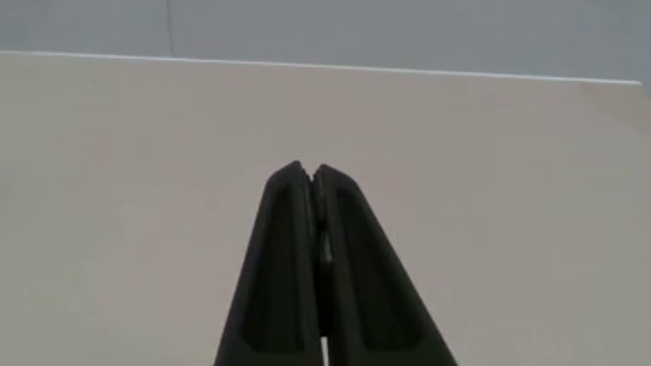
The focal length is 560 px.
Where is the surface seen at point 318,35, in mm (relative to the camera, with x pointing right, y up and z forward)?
(-12, 193, 738)

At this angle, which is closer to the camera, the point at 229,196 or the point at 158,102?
the point at 229,196

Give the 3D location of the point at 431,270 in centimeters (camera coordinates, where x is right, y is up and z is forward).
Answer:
(7.3, -6.1, 39.9)

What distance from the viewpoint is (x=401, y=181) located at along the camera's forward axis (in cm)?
47.4

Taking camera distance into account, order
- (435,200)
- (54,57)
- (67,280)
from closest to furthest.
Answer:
(67,280)
(435,200)
(54,57)

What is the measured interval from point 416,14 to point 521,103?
0.708 feet

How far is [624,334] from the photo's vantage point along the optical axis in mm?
369

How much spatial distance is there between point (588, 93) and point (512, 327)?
0.338 metres

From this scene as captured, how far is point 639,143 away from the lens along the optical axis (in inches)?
21.26

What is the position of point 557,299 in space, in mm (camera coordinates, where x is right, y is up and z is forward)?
(153, -78, 387)

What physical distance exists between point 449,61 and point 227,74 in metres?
0.307

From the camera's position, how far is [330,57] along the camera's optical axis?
739mm

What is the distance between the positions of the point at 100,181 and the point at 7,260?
0.100 meters

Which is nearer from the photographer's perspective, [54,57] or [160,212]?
[160,212]

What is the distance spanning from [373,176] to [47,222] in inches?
10.39

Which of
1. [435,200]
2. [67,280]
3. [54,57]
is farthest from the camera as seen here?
[54,57]

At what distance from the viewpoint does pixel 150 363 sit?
12.85 inches

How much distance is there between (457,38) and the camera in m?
0.746

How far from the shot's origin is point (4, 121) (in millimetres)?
514

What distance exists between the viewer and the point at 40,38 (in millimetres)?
751

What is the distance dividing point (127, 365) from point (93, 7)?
22.45 inches

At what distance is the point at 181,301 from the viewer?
36.3 cm

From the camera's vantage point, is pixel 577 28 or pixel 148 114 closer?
pixel 148 114
